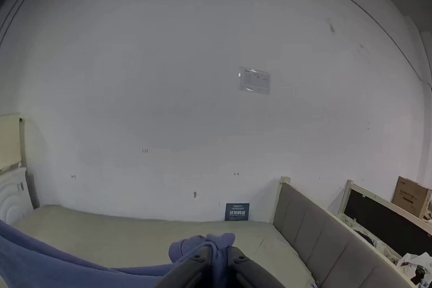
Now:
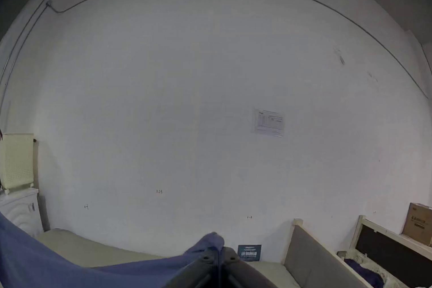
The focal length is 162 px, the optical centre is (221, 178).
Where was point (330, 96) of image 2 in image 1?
[318, 59]
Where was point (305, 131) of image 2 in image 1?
[292, 91]
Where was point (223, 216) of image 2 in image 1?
[210, 173]
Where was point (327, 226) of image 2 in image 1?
[315, 188]
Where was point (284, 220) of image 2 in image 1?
[271, 178]
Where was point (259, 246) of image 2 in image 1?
[247, 205]
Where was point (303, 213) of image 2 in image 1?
[291, 172]
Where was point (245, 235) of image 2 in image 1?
[232, 194]
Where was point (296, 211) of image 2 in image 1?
[284, 170]
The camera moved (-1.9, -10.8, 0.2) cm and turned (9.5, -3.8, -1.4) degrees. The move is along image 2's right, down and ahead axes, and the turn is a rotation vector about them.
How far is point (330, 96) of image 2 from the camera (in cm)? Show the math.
In image 1: (318, 59)
Lens distortion: too large to triangulate
Estimated depth ~ 98.2 cm
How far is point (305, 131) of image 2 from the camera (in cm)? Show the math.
In image 1: (292, 91)
Lens distortion: too large to triangulate
Estimated depth ~ 101.0 cm
